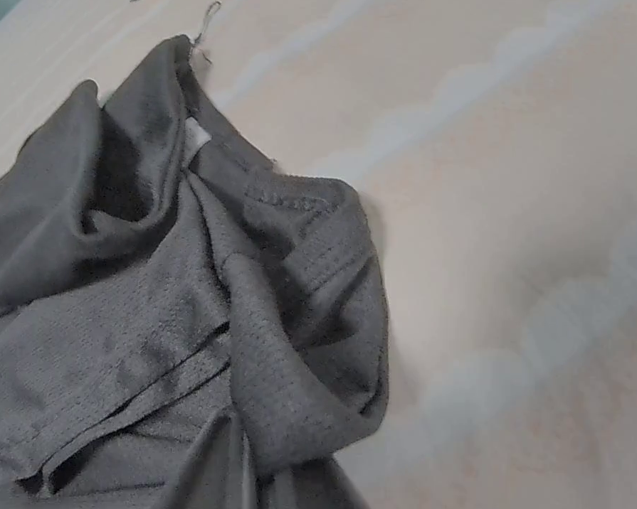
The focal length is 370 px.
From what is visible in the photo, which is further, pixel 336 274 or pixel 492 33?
pixel 492 33

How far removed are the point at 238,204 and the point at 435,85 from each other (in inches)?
3.19

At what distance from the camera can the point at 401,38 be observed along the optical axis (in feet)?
0.444

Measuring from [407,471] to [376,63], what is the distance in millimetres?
135

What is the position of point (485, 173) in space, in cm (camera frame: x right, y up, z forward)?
(4.9, 2.3, 10.4)

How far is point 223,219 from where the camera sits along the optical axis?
4.33 inches

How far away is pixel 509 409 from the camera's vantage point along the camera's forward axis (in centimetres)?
8.0

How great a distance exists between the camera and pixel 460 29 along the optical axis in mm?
127

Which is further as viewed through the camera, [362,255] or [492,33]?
[492,33]

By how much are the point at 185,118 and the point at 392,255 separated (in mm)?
97

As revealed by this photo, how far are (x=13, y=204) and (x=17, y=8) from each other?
1.174 meters

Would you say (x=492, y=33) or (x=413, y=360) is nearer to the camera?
(x=413, y=360)

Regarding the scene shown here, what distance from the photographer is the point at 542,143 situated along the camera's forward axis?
0.331 ft

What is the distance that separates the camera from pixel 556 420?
76 millimetres

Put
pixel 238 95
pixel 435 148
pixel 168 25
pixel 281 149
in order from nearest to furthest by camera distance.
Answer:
pixel 435 148
pixel 281 149
pixel 238 95
pixel 168 25

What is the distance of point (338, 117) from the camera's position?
0.427 ft

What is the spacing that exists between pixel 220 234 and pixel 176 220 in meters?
0.025

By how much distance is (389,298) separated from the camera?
0.098m

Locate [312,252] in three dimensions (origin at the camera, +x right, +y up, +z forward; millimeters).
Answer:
(-1, 0, 101)

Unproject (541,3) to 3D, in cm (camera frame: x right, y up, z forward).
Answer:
(9.4, 9.6, 12.0)

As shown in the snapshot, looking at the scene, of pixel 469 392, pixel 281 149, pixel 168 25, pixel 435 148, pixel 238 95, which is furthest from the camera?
pixel 168 25

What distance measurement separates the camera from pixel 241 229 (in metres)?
0.115

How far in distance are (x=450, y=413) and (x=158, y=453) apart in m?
0.079
